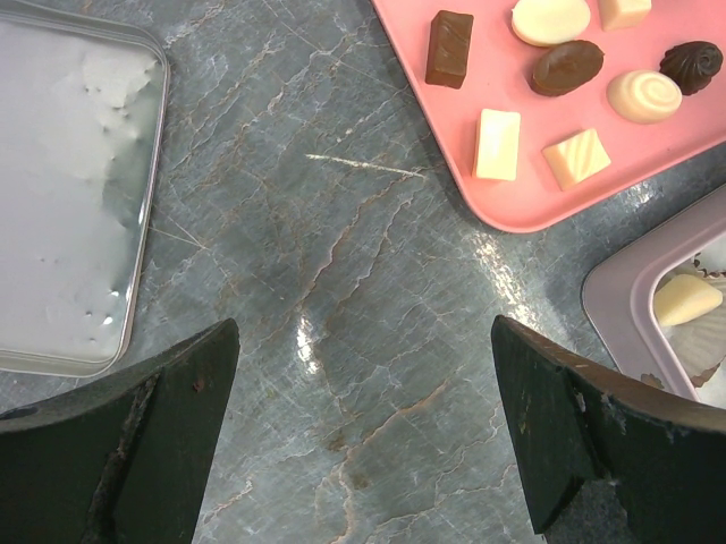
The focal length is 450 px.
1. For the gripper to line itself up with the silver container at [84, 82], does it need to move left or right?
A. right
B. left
B
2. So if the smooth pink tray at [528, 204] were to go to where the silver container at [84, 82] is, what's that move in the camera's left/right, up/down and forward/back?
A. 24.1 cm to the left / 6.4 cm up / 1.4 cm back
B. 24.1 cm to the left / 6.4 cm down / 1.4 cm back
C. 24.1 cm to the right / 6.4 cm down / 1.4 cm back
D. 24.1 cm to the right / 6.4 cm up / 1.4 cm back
A
